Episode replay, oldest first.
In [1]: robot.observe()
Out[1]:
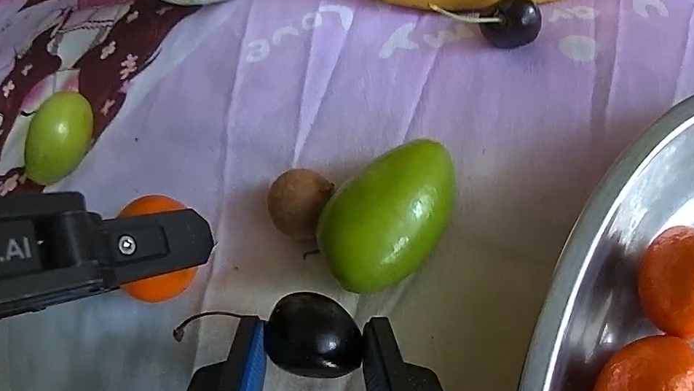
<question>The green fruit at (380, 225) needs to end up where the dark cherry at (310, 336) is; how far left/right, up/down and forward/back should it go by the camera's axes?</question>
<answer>2.0 cm to the left; 2.9 cm down; 1.5 cm back</answer>
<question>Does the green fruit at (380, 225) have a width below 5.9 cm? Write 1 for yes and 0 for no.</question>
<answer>1</answer>
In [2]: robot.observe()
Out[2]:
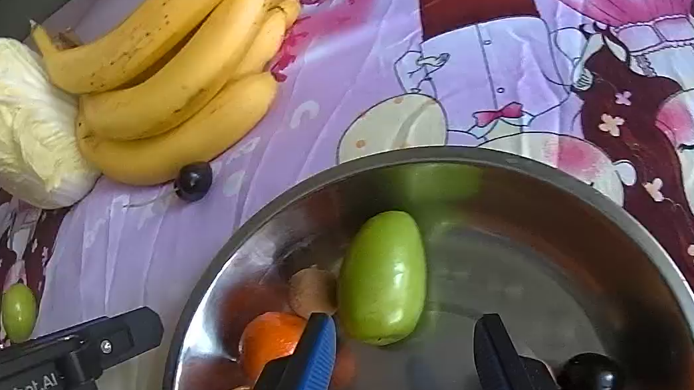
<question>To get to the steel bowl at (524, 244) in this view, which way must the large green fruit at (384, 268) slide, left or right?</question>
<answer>right</answer>
